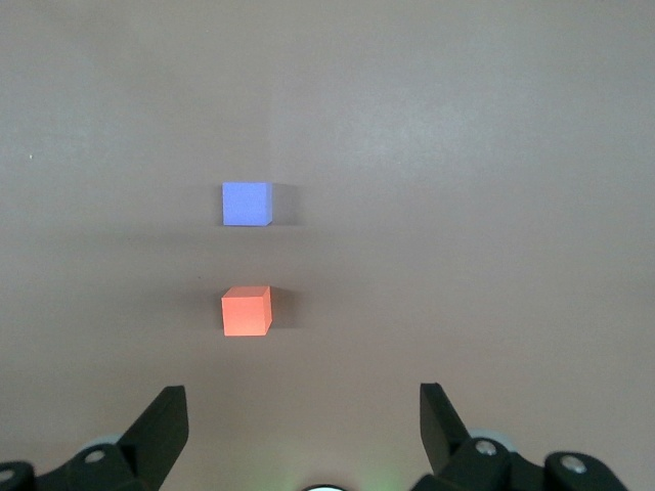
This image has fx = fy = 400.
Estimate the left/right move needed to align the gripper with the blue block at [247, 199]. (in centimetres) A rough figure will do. 10 cm to the left
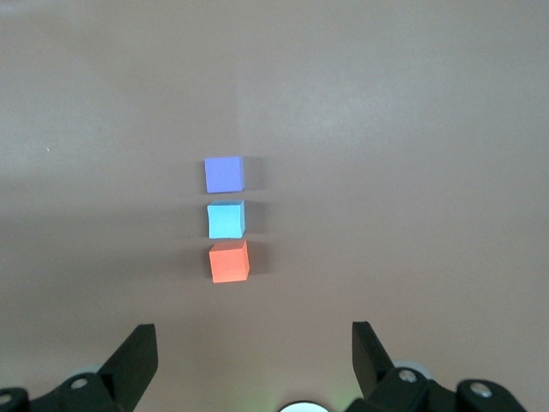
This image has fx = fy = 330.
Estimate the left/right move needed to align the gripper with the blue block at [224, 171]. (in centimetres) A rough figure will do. 7 cm to the left
